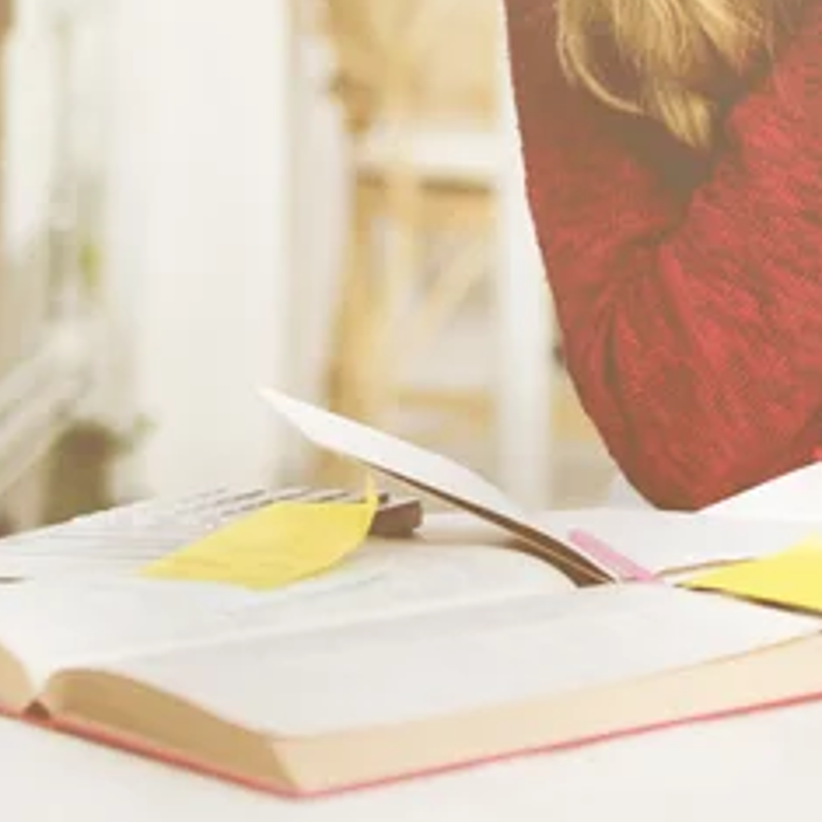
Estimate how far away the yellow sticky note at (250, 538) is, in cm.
162.6
